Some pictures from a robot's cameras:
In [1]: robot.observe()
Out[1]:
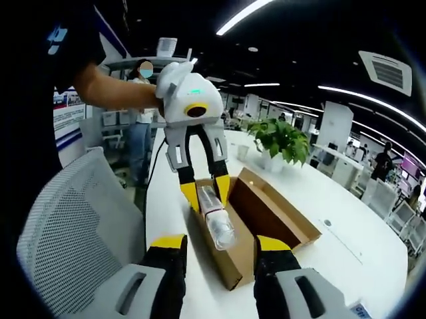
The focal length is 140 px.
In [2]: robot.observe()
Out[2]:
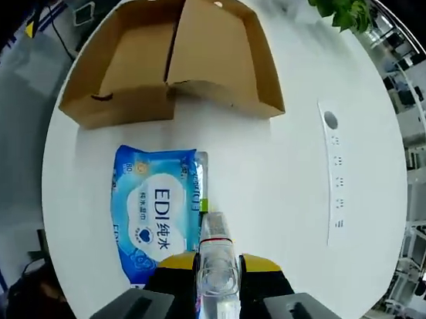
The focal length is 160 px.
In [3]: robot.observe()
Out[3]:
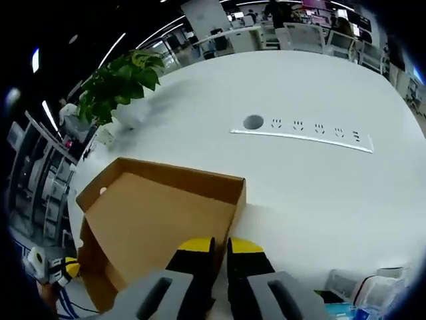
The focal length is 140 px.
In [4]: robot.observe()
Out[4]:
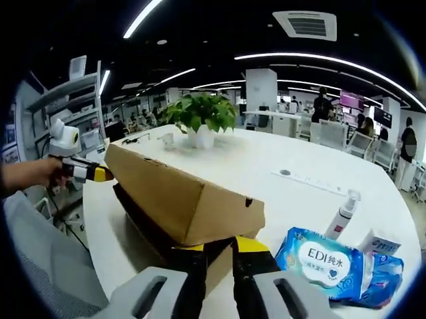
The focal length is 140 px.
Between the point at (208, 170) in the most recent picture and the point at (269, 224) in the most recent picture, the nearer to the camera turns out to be the point at (269, 224) in the most recent picture.
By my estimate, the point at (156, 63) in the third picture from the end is 9.7 in from the camera.
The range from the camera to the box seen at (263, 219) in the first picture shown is 13.2 in.
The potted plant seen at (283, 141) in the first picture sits 25.3 in from the camera.
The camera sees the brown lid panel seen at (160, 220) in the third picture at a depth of 6.5 in.
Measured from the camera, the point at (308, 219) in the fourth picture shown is 10.4 in away.
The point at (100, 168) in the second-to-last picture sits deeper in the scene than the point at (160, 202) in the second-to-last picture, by 10.5 in.
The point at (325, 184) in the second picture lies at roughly 9.5 in from the camera.
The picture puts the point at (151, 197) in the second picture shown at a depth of 7.0 in.
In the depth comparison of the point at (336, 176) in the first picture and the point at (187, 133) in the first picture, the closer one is the point at (187, 133) in the first picture.
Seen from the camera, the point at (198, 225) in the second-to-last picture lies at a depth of 6.0 in.
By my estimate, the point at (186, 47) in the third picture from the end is 6.6 in from the camera.
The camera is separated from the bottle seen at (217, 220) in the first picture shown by 5.8 in.
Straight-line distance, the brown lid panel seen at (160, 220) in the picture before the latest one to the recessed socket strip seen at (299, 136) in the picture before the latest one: 9.9 in.
